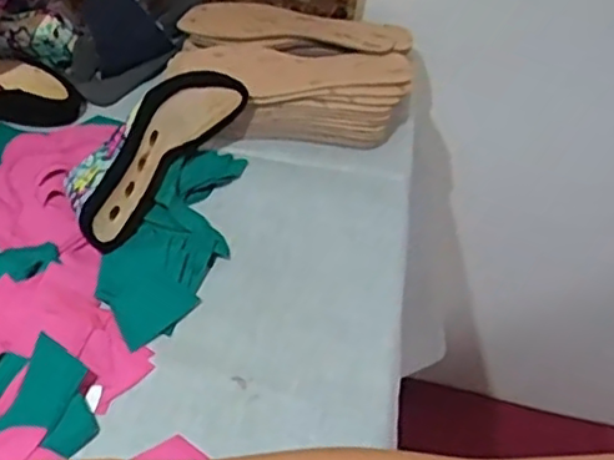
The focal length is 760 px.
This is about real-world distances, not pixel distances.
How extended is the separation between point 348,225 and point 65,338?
30.6 centimetres

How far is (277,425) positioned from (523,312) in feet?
2.580

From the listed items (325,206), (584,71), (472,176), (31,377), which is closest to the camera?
(31,377)

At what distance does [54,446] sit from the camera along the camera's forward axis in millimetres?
588

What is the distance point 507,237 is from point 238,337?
0.656 metres

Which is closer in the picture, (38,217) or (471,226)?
(38,217)

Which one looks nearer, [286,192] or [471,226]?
[286,192]

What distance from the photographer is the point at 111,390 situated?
63.0cm

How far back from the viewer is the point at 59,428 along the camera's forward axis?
594 mm

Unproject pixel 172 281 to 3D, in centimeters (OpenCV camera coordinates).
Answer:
(-12.7, 4.9, 70.5)

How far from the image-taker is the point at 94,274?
0.701 meters

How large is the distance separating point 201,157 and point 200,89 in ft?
0.279

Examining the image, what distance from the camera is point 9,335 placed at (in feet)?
2.031

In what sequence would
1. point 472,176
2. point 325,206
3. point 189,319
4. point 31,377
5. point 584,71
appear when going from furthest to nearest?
point 472,176, point 584,71, point 325,206, point 189,319, point 31,377

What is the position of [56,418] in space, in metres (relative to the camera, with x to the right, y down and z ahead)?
(-0.205, 0.157, 0.596)

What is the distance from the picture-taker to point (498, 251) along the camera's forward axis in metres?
1.251

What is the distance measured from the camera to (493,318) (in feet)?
4.422

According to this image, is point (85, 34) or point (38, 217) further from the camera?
point (85, 34)

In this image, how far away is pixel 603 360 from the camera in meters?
1.416

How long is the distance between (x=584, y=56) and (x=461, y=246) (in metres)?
0.397

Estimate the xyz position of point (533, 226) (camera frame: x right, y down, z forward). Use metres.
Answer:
(0.307, -0.006, 1.210)

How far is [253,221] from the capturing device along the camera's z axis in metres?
0.776

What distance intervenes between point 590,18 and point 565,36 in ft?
0.125
